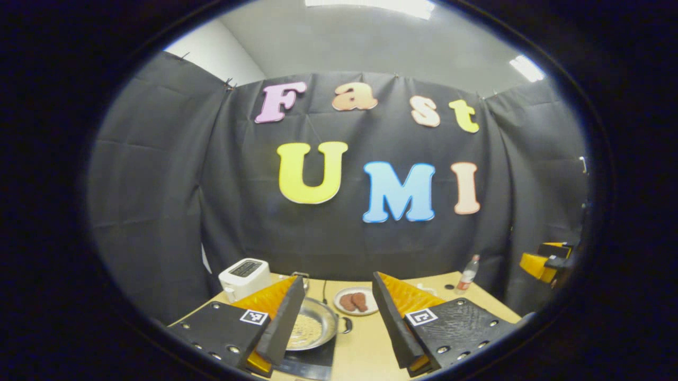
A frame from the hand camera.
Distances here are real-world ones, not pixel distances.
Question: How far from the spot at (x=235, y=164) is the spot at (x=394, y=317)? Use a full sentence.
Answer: The actual distance between the spot at (x=394, y=317) and the spot at (x=235, y=164) is close to 97.3 cm.

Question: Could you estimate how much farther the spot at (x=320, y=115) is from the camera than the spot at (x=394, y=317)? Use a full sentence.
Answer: Subtracting the depth of the spot at (x=394, y=317) from that of the spot at (x=320, y=115) gives 73.6 cm.

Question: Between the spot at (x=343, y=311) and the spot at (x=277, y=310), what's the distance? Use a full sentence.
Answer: The spot at (x=277, y=310) lies at a distance from the spot at (x=343, y=311) of about 59.4 cm.

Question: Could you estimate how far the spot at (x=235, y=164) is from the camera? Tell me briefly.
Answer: The spot at (x=235, y=164) sits 79.4 cm from the camera.

